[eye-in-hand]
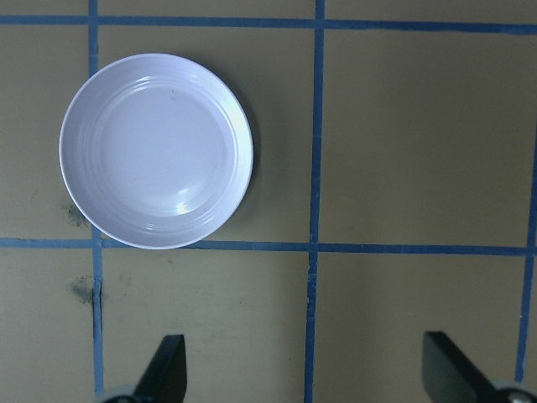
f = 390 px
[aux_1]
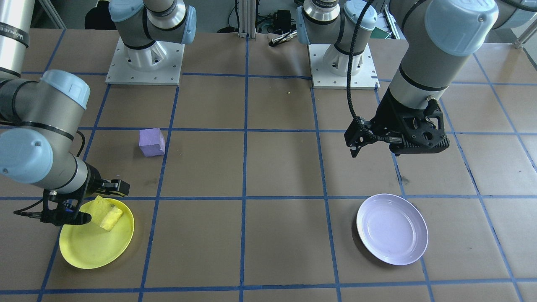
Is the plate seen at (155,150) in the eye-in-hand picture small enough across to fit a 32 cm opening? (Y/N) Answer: Y
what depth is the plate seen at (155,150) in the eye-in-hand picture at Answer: roughly 42.0 cm
